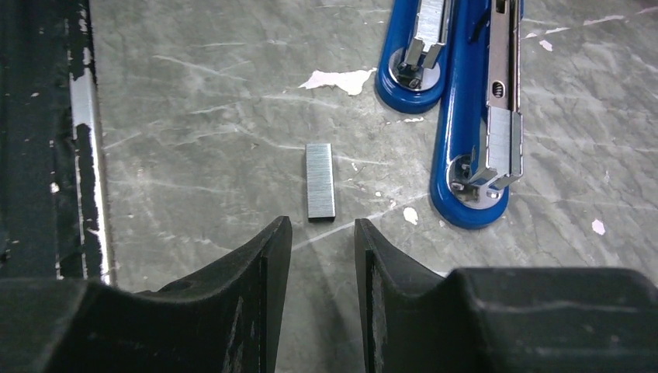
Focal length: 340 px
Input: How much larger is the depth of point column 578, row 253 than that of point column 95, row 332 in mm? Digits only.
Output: 125
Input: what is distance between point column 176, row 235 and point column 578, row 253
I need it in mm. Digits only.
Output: 189
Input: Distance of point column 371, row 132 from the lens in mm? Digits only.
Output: 175
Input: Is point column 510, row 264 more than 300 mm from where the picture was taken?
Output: No
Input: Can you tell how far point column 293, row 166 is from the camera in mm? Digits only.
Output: 166
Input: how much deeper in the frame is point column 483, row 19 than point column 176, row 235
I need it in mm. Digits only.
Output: 25
